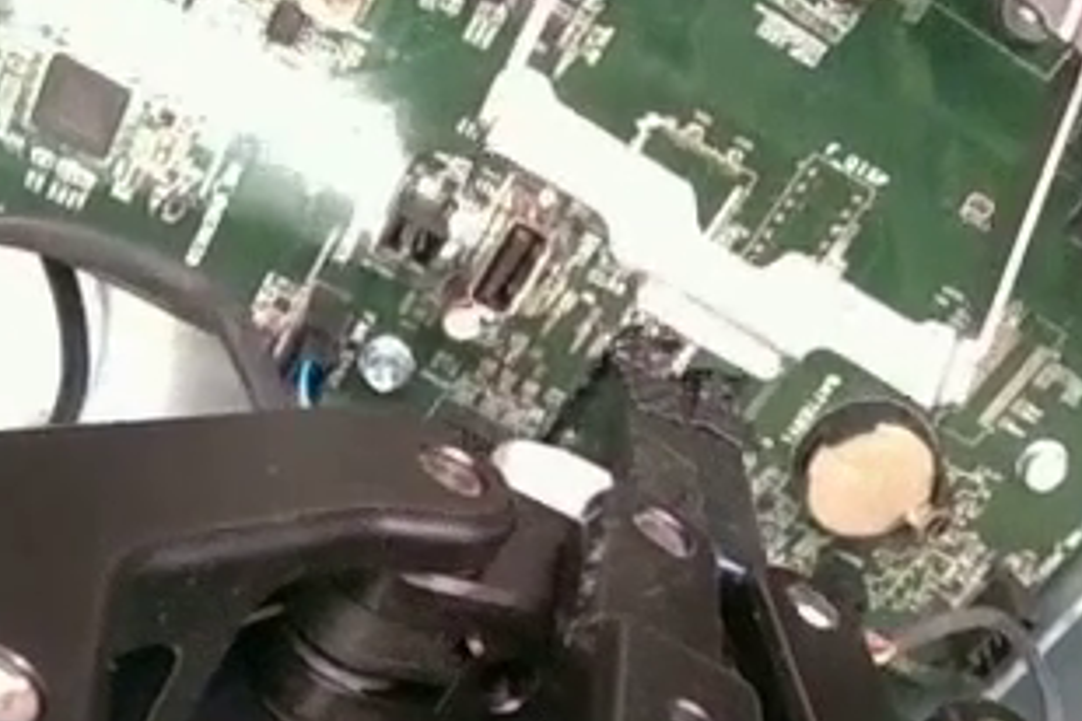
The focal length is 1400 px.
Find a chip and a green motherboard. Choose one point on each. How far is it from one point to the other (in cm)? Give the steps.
Chip: pixel (78, 106), depth: about 18.2 cm
Green motherboard: pixel (236, 1), depth: about 17.5 cm
Gap across the image: about 2.5 cm
Depth gap = 18.2 - 17.5 = 0.7 cm
Total distance = sqrt(gap across the image^2 + depth gap^2) = sqrt(2.5^2 + 0.7^2) = 2.6 cm
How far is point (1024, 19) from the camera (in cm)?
17.5
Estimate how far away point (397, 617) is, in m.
0.108
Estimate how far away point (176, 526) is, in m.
0.090
